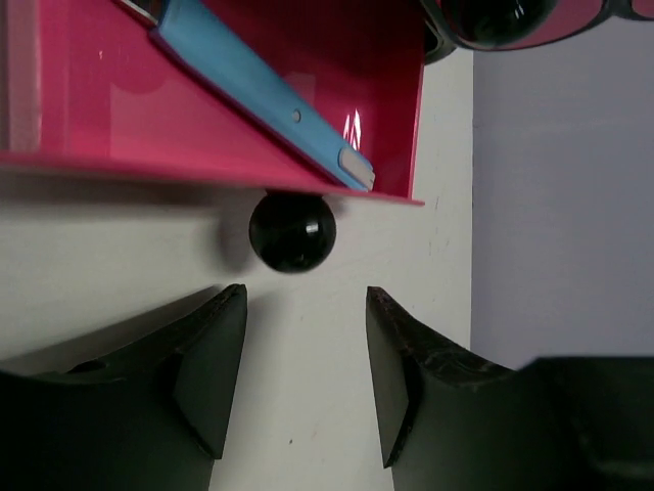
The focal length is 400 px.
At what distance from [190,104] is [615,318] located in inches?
22.89

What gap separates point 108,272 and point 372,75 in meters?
0.162

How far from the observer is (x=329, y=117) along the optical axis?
19.4cm

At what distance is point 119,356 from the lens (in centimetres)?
8.1

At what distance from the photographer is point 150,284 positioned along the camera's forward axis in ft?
0.423

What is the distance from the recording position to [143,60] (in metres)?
0.111

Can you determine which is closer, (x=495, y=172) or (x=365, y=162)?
(x=365, y=162)

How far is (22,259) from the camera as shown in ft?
0.322

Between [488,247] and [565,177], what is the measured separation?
130 mm

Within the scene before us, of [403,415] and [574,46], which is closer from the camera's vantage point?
[403,415]

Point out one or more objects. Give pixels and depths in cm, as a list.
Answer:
- light blue marker [255,88]: 13.6 cm

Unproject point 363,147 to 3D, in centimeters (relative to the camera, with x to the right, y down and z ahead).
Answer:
(2.3, -5.4, 21.3)

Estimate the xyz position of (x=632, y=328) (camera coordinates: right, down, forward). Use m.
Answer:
(0.394, 0.100, 0.500)

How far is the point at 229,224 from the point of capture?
15.8 centimetres

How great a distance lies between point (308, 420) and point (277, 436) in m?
0.026

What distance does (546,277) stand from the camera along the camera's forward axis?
1.769 ft

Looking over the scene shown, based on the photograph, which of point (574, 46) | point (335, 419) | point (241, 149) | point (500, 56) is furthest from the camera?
point (500, 56)

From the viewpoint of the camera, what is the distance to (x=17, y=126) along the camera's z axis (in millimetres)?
89
